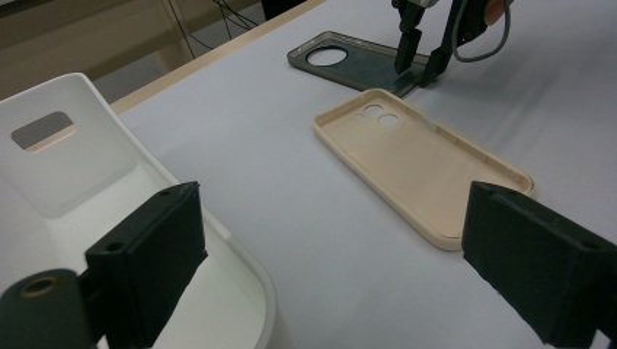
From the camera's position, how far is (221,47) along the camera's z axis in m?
0.54

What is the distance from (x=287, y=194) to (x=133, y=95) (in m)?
0.36

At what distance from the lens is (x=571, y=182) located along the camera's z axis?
0.695ft

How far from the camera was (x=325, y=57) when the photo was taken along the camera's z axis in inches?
15.80

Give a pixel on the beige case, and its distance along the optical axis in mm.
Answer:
(422, 165), 244 mm

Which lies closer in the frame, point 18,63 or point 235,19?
point 18,63

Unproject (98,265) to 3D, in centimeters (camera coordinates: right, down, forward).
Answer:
(-4.0, 1.7, 6.0)

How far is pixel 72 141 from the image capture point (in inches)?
10.10

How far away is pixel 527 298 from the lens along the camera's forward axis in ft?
0.24

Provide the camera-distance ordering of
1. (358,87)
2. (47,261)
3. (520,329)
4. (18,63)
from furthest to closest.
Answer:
(18,63) > (358,87) > (47,261) > (520,329)

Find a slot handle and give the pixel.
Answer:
[44,131]

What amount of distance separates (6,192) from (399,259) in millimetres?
293

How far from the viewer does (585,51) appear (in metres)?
0.32

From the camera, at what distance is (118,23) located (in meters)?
1.39

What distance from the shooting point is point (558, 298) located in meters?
0.06

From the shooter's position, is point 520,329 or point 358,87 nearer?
point 520,329

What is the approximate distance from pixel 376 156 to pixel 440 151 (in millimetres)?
50

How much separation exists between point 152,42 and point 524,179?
170.7cm

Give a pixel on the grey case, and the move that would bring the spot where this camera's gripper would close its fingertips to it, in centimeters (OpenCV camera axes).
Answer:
(349, 61), offset (4.0, -14.2, 26.1)

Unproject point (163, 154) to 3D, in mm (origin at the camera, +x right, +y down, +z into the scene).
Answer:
(-144, -20, 314)
